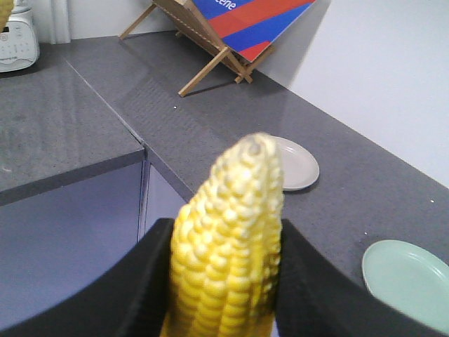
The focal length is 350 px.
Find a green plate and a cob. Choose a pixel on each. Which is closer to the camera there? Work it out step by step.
Green plate: at (405, 276), depth: about 65.1 cm
Cob: at (225, 243), depth: about 9.5 cm
Compare the depths: 9.5 < 65.1
Closer: cob
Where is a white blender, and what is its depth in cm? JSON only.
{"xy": [19, 45], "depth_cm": 92.3}
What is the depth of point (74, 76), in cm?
102.0
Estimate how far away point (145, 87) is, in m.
1.05
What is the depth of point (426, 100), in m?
0.91
